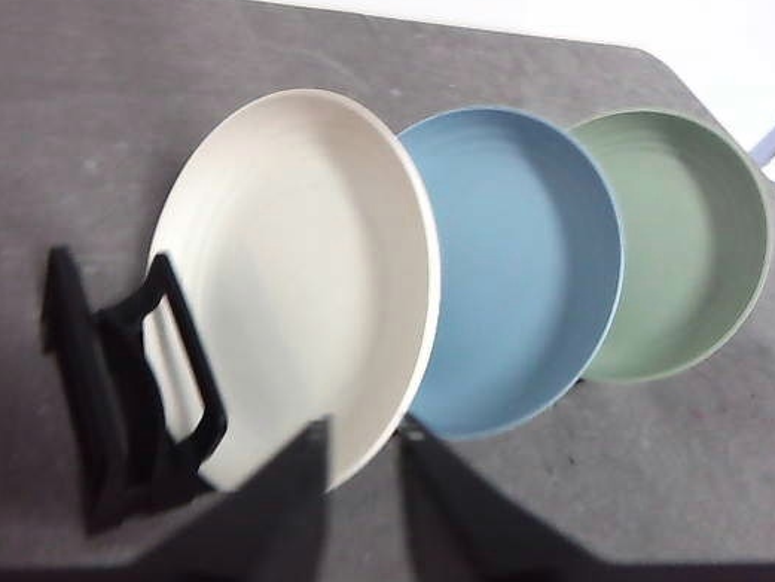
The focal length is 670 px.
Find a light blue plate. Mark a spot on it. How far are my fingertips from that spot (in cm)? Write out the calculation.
Where the fingertips would meet: pixel (365, 436), depth ≈ 13.3 cm
Light blue plate: pixel (524, 206), depth ≈ 40.8 cm
Ahead = object depth - fingertip depth = 40.8 - 13.3 = 27.5 cm
Right of the fingertips ≈ 9.6 cm
Down from the fingertips ≈ -8.4 cm
Total distance = sqrt(ahead^2 + right^2 + down^2) = sqrt(27.5^2 + 9.6^2 + (-8.4)^2) = 30.3 cm
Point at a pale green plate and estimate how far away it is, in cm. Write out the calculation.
Location: (686, 186)
Edge pixels: (667, 113), (680, 369)
Size in the image = sqrt((680 - 667)^2 + (369 - 113)^2) = 256 px
Real size ≈ 18.1 cm
Depth = focal length * real size / size in the image = 670 * 18.1 / 256 = 47.4 cm
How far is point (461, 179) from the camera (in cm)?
43.0
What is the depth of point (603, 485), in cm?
48.6
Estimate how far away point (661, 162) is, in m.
0.49
